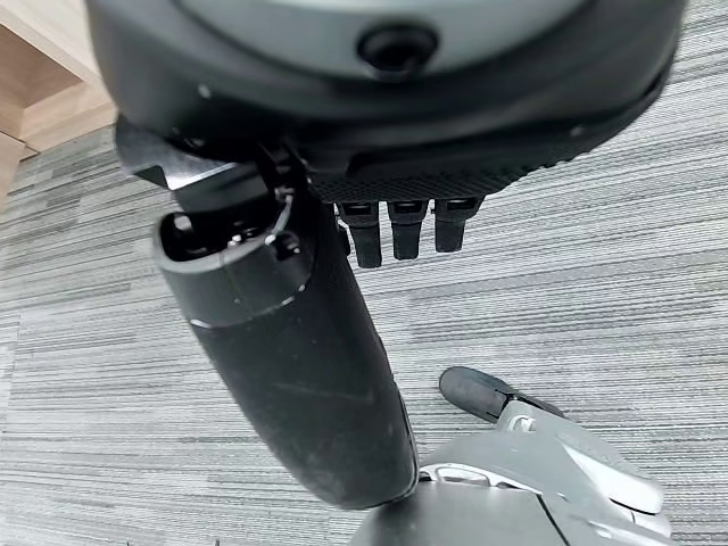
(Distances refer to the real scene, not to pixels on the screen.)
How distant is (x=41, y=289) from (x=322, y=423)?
1304 mm

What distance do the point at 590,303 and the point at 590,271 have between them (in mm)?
51

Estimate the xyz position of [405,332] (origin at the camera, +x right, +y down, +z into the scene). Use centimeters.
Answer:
(7.8, 8.9, 62.8)

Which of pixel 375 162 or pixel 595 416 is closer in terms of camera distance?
pixel 375 162

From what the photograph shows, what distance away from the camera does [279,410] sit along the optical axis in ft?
0.281

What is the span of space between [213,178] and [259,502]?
2.512 feet

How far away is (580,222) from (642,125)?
187 millimetres

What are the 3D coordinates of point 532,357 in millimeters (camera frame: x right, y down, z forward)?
(275, 119, 558)

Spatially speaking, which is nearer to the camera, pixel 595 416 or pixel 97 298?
pixel 595 416

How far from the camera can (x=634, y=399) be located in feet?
1.677

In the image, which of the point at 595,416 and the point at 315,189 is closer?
the point at 315,189

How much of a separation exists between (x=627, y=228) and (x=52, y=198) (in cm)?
149.1

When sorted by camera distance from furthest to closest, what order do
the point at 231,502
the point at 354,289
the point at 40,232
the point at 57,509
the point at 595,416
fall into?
1. the point at 40,232
2. the point at 57,509
3. the point at 231,502
4. the point at 595,416
5. the point at 354,289

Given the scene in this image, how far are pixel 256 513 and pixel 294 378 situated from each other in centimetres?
74.1

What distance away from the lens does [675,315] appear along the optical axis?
20.22 inches

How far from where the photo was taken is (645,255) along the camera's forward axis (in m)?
0.538

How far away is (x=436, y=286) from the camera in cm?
62.6

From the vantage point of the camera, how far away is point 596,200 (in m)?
0.572

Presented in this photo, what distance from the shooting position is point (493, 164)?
0.206 ft

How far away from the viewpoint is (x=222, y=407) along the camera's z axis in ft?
2.380

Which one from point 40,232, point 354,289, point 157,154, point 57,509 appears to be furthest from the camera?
point 40,232

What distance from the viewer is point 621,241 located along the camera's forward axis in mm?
550

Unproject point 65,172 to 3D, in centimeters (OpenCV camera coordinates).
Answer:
(-92.6, -34.9, 107.8)
